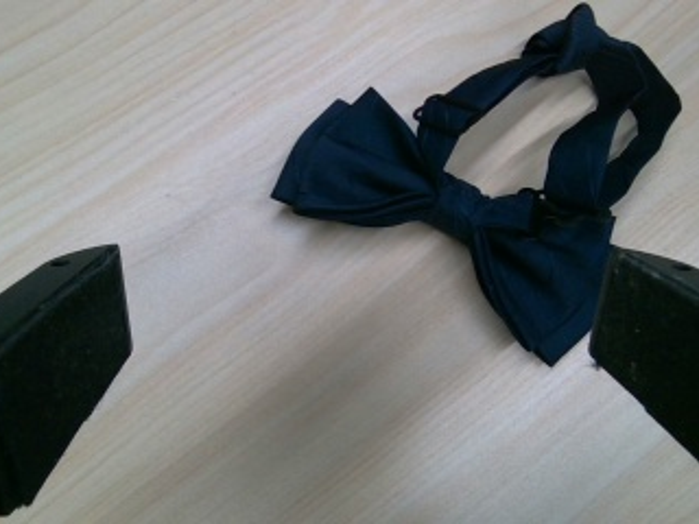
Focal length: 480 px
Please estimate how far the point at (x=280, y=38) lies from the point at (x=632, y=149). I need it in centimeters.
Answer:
14.0
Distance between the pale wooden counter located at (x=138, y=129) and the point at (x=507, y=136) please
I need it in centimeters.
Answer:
13.9
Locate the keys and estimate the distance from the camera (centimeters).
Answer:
Not in the image
